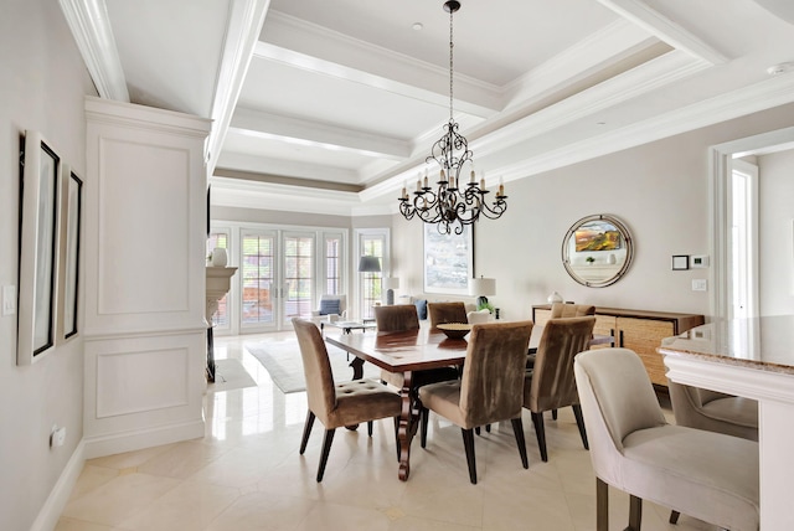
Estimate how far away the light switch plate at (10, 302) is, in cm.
153.8
